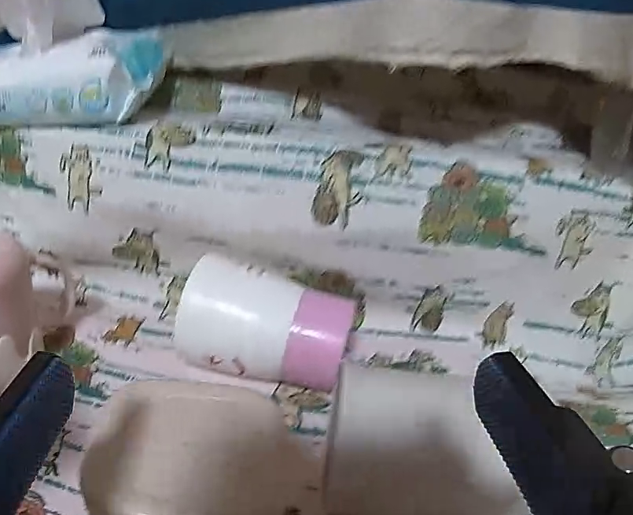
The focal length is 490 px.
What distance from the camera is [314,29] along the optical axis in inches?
13.66

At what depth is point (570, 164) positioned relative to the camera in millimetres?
360

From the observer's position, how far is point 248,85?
0.440 metres

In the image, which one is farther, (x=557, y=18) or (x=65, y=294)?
(x=65, y=294)

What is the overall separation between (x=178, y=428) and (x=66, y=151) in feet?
0.919

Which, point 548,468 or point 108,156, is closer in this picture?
point 548,468

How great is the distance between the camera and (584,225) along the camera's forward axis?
347mm

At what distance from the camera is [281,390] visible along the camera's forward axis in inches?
12.66

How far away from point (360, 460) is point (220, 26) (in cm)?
34.6

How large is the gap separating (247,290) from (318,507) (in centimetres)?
13.9

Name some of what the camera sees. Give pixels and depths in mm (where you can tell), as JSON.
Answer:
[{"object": "beige cup", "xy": [186, 503], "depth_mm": 120}, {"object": "white mug", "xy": [406, 451], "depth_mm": 195}, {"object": "pink band", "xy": [321, 339]}]

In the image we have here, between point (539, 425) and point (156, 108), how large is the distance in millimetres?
401

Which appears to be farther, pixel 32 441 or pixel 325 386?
pixel 325 386

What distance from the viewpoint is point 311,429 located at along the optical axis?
11.41 inches

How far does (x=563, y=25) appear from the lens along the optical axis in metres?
0.318

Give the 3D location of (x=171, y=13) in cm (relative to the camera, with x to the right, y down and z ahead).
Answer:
(-12.4, -21.0, 36.7)

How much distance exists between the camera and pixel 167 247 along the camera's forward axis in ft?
1.204

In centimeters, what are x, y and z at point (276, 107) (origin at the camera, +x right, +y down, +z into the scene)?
(-3.5, -13.2, 41.2)
